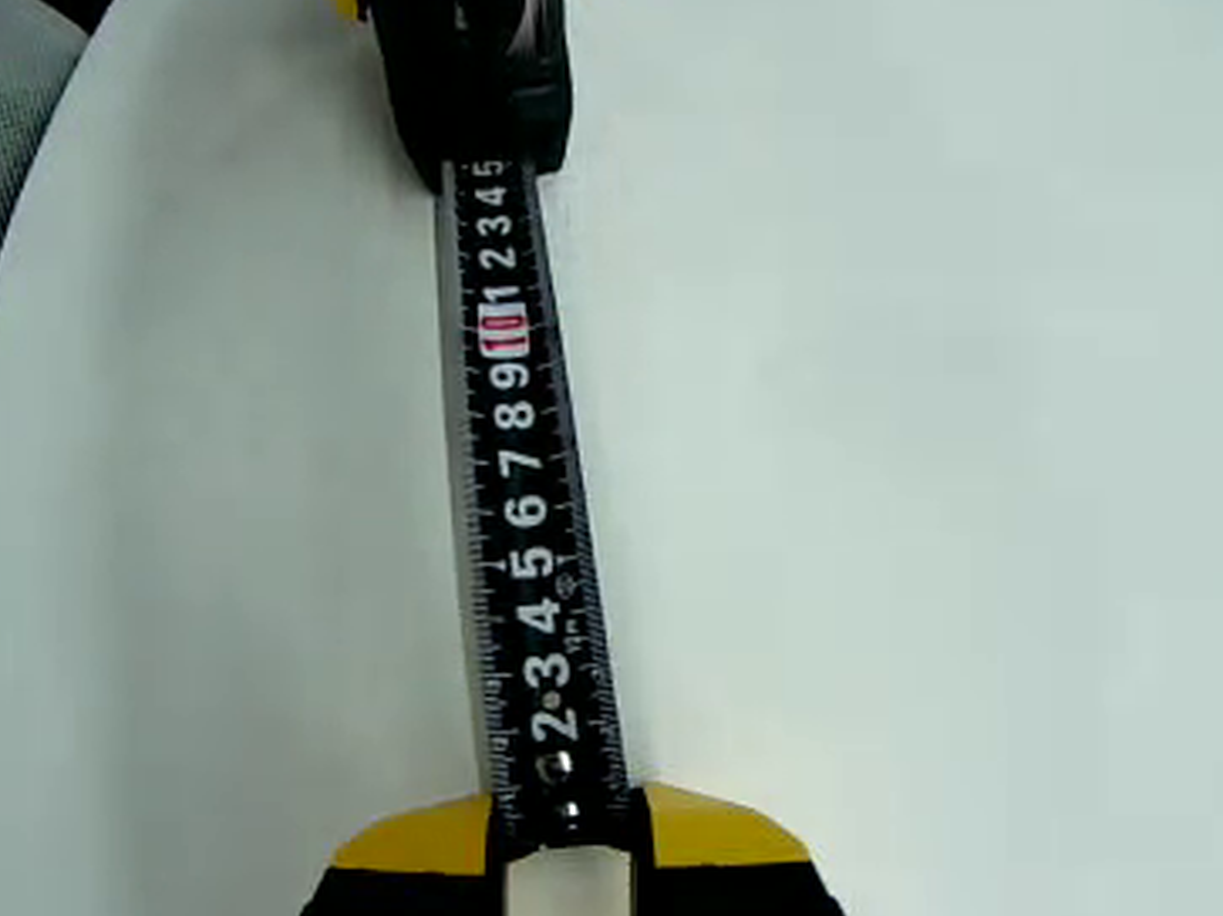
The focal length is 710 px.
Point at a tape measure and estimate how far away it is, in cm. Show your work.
Pixel: (540, 655)
Edges: (463, 513), (583, 495)
Size in pixels = √((583 − 463)² + (513 − 495)²) = 121 px
Real size ≈ 2.3 cm
Depth = focal length × real size / size in pixels = 710 × 2.3 / 121 = 13.5 cm
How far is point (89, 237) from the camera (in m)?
0.181
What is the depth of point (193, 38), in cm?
21.5
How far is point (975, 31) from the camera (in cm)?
20.1
